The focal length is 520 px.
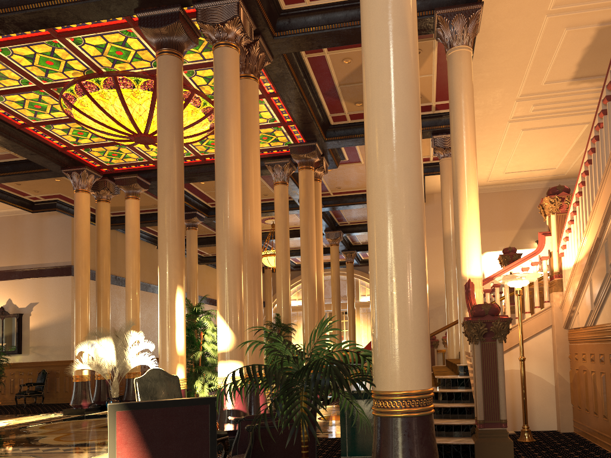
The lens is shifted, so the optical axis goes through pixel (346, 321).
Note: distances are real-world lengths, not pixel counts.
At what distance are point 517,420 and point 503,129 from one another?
8087 millimetres

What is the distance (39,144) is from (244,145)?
22.0 ft

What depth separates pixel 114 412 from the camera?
10.2 ft

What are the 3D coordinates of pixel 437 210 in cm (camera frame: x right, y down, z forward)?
(296, -365, 1712)

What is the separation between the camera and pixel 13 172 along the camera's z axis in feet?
41.8

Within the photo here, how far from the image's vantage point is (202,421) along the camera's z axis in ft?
10.8

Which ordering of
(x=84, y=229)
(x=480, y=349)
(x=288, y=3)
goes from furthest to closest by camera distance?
1. (x=84, y=229)
2. (x=288, y=3)
3. (x=480, y=349)

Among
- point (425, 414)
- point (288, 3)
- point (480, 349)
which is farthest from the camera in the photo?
point (288, 3)

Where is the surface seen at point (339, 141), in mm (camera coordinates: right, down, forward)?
(-203, -4026, 11576)

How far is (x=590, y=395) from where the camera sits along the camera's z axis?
599cm

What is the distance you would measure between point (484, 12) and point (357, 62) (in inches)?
86.4

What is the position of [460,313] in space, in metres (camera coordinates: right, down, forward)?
(1.58, -0.10, 7.15)

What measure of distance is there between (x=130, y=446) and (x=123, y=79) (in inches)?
317

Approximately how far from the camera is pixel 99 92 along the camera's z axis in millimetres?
9136

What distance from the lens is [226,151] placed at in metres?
6.85

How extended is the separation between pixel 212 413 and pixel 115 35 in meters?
7.35

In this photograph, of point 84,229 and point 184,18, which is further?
point 84,229

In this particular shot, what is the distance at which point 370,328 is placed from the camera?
28.4 metres

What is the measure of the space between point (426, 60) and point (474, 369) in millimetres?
6176

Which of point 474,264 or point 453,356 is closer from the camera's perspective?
point 474,264

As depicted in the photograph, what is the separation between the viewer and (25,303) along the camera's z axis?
16.6 m

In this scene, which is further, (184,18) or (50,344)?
(50,344)

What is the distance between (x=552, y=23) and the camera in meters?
8.36
